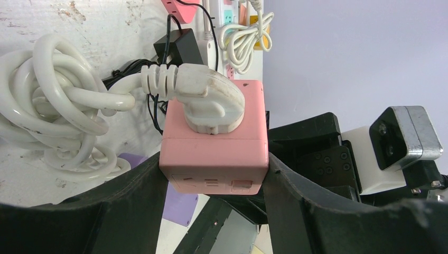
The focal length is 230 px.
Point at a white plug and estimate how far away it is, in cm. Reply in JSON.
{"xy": [210, 96], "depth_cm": 10.7}
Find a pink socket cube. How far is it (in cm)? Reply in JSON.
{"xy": [210, 164], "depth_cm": 11.9}
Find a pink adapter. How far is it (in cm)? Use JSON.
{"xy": [184, 11], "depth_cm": 28.2}
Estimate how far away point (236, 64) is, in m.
0.371
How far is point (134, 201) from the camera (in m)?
0.091
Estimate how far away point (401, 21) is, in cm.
59.3
